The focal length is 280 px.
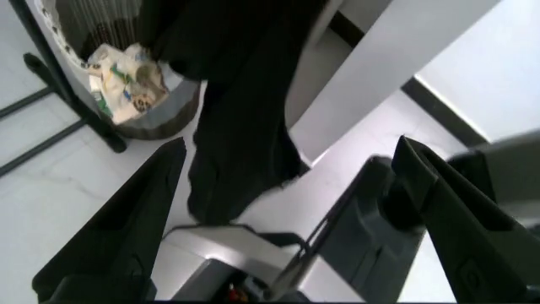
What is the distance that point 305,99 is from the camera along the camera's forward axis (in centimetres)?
116.0

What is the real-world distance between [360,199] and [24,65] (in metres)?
1.038

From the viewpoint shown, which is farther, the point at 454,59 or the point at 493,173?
the point at 454,59

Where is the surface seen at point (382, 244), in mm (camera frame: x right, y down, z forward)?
(166, 135, 403)

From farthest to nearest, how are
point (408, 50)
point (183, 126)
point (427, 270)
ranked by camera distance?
point (427, 270) > point (183, 126) > point (408, 50)

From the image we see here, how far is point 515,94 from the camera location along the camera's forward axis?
119.0 cm

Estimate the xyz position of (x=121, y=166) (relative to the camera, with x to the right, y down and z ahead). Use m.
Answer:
(-0.438, 0.042, 0.805)

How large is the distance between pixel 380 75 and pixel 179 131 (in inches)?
24.76

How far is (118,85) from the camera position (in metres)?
0.423

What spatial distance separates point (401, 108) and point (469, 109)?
1.079 feet

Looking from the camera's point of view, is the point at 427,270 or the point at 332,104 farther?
the point at 427,270

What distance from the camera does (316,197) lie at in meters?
0.985

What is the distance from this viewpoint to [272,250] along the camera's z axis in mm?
619

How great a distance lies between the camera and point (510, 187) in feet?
0.889

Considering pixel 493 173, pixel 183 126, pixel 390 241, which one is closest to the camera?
pixel 493 173

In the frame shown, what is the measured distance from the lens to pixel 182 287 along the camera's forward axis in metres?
0.515

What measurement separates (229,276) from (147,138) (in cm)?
50.1

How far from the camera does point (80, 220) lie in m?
0.716

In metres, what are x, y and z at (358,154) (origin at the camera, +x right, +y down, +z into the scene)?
(0.359, 0.009, 1.118)

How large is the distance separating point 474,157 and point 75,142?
3.045ft

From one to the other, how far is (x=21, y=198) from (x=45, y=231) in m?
0.111

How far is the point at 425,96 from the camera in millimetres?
1351

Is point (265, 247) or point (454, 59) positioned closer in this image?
point (265, 247)
